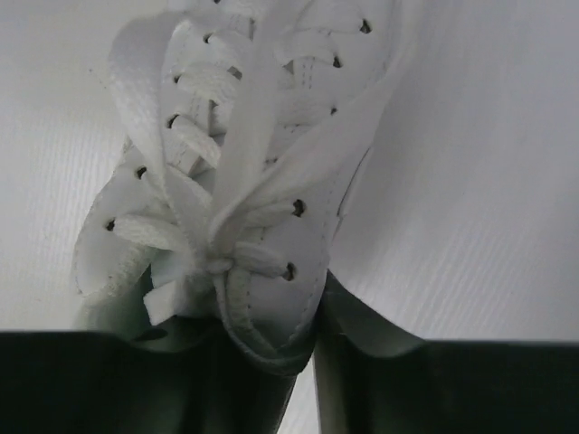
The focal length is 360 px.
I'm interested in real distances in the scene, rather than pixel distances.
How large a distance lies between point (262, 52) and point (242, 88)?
14mm

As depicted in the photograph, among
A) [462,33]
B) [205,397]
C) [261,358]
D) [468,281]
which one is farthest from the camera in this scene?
[468,281]

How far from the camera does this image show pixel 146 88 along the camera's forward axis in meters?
0.10

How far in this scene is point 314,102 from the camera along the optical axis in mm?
102

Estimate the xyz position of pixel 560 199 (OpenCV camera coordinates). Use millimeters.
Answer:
(127, -10, 165)

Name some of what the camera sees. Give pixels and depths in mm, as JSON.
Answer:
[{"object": "white sneaker", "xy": [263, 181], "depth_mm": 94}]

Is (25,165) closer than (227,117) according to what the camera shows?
No

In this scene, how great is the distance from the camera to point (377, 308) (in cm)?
18.6

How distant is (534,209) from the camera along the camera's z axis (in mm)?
167

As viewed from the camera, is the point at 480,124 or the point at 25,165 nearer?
the point at 480,124

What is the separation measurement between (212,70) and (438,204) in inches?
4.83

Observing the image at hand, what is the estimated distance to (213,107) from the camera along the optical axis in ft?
0.33

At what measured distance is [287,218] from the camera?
0.10 m

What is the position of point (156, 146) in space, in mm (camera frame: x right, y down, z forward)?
(-36, -20, 95)

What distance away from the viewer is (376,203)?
17.4 centimetres

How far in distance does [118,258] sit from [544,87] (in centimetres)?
18.5

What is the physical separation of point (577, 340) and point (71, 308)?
27.6 cm

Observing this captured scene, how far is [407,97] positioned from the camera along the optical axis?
0.16 metres
